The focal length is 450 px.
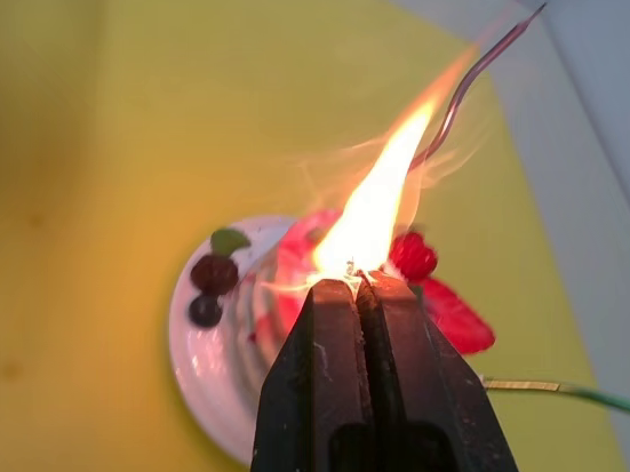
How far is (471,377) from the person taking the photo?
0.222 feet

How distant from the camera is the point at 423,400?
0.198 feet

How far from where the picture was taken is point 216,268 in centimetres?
19.6

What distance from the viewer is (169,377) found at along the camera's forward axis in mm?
183

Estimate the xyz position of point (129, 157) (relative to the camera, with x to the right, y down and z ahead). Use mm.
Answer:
(-92, -39, 218)

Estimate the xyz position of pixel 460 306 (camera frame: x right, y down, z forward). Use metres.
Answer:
(0.054, 0.026, 0.165)

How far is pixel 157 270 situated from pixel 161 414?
62 millimetres

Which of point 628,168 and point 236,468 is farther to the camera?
point 628,168

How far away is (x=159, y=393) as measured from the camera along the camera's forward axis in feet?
0.585

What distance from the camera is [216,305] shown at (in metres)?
0.190

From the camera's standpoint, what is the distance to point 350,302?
80 mm

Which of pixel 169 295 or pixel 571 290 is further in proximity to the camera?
pixel 571 290

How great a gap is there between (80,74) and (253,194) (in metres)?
0.107

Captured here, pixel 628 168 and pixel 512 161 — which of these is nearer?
pixel 512 161

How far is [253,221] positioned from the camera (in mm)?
227

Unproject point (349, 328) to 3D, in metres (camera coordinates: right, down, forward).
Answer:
(0.006, 0.015, 0.073)

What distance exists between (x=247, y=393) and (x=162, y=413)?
0.113ft

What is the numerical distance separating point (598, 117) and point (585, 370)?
0.447 meters

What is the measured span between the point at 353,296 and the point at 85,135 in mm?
178

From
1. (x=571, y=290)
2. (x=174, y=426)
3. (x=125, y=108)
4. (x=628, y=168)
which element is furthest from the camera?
(x=628, y=168)

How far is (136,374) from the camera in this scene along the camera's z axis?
0.177 metres

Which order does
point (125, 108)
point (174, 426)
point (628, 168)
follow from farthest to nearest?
point (628, 168) → point (125, 108) → point (174, 426)

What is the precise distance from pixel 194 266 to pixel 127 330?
3.8 cm
